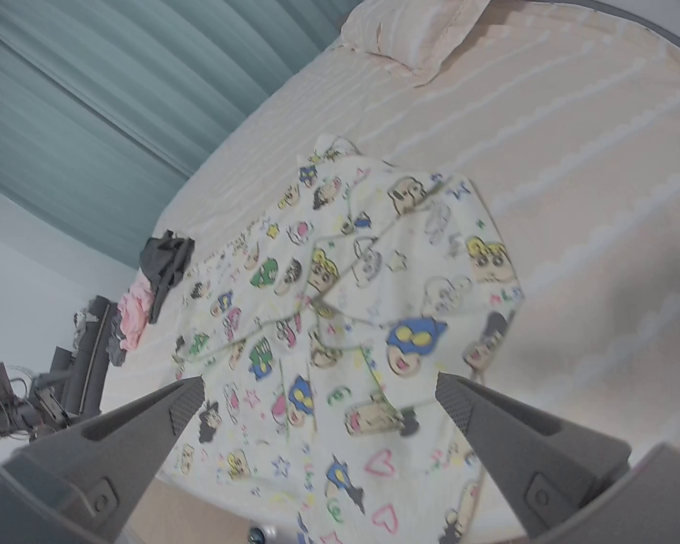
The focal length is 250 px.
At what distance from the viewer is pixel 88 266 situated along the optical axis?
68.97 inches

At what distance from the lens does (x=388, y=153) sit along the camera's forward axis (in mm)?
318

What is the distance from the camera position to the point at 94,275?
179.3 centimetres

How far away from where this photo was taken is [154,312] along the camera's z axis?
0.615m

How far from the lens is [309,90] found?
0.661 metres

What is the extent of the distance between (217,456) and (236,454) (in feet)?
0.152

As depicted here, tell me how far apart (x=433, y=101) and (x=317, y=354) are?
37.8 cm

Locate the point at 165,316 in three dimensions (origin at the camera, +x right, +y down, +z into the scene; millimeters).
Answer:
(-472, 129, 573)

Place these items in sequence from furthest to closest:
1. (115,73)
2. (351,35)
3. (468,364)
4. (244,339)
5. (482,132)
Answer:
(115,73)
(351,35)
(244,339)
(482,132)
(468,364)

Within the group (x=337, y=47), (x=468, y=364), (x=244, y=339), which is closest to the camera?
(x=468, y=364)

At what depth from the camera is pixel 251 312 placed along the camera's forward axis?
34.3 cm

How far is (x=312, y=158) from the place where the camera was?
42.2 centimetres

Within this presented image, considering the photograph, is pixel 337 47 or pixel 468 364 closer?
pixel 468 364

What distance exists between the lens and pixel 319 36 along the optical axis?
102.4 cm

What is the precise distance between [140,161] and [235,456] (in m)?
1.963

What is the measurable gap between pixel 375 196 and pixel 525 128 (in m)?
0.189

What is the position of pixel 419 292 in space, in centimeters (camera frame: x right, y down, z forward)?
(7.0, 1.8, 21.4)

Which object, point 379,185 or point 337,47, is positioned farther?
point 337,47

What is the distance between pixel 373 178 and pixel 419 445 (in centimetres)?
25.6

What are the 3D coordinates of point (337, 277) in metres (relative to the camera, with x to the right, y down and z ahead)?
(-0.002, 0.006, 0.279)

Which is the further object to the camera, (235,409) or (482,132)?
(235,409)

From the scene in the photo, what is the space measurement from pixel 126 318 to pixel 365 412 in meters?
0.876

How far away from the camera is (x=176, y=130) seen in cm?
124.7
